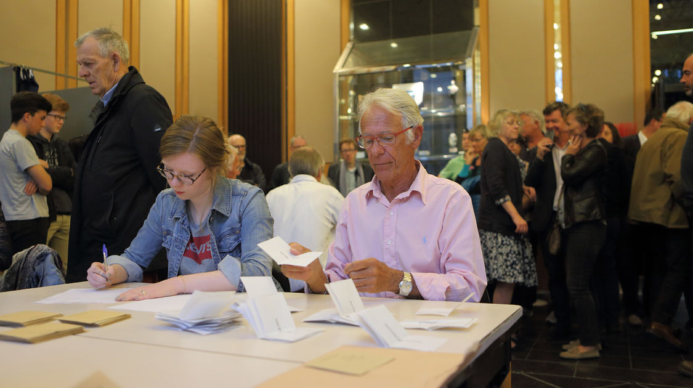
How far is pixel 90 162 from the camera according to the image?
2740mm

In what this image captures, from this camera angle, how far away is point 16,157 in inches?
154

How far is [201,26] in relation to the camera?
7934mm

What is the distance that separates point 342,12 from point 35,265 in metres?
5.98

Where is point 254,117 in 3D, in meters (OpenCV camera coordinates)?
(-1.28, -1.06, 7.79)

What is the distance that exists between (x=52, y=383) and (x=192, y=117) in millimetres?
1326

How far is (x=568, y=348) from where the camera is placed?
385 centimetres

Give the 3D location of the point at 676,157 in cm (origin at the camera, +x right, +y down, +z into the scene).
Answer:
(244, -27, 411)

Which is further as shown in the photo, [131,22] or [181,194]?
[131,22]

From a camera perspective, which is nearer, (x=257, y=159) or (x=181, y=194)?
(x=181, y=194)

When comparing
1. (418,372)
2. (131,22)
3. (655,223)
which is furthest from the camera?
(131,22)

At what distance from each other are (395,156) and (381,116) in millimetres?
158

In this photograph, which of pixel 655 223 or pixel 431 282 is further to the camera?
pixel 655 223

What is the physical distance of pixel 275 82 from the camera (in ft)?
25.2

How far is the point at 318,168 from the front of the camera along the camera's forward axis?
3875mm

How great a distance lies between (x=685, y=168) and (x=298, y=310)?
2883 millimetres

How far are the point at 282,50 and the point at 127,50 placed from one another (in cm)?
486

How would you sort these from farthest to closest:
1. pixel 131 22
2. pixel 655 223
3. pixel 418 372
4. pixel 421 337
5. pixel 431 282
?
pixel 131 22, pixel 655 223, pixel 431 282, pixel 421 337, pixel 418 372

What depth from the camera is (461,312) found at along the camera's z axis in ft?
5.03

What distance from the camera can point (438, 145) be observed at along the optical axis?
6.41 m

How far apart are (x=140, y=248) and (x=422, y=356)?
154 cm

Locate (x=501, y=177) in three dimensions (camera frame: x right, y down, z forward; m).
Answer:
(1.10, -0.12, 3.95)

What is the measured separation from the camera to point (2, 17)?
18.1ft
